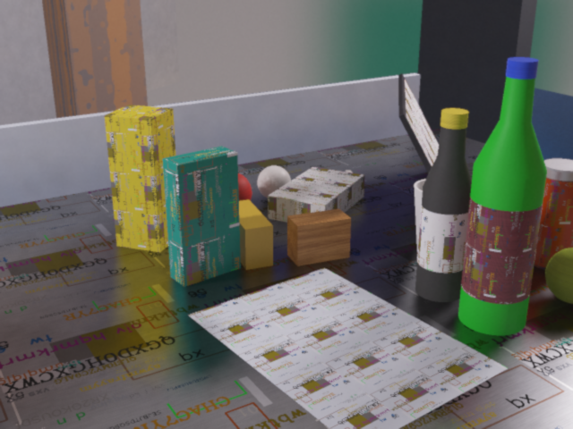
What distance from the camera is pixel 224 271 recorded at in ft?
3.08

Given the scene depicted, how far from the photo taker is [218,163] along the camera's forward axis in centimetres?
88.1

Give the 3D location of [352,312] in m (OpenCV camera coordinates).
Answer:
(0.078, 0.117, 0.845)

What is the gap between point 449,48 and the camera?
3.00 m

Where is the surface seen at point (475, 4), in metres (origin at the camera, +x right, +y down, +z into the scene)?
(0.755, -0.841, 2.829)

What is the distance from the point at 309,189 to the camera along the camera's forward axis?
1130 millimetres

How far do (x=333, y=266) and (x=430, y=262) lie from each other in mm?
152

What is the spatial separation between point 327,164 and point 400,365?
2.287ft

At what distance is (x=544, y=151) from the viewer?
4.42 m

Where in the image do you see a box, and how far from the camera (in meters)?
(316, 193), 1.114 meters

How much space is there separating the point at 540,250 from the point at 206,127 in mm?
725

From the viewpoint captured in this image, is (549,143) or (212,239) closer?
(212,239)

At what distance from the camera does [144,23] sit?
5913 millimetres

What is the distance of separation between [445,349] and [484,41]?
2304 mm

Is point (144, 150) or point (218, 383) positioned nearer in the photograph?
point (218, 383)

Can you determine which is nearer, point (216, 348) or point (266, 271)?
point (216, 348)

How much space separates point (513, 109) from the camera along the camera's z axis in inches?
28.59

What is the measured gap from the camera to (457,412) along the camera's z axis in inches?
26.35
